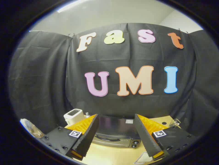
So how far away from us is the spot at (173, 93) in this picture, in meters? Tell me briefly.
About 0.548m from the camera.
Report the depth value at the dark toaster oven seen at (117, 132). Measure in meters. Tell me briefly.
Its depth is about 0.325m.
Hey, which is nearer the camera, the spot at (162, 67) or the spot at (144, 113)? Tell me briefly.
The spot at (162, 67), it seems.
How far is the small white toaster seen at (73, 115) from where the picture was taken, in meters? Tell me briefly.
I'd say 0.582m.
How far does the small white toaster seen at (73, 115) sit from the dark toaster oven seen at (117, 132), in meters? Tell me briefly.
Around 0.463m.
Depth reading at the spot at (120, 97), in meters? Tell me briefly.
Around 0.722m.
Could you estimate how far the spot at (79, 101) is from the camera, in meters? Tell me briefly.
Looks like 0.881m.
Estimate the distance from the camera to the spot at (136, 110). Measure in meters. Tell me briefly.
0.683m from the camera.
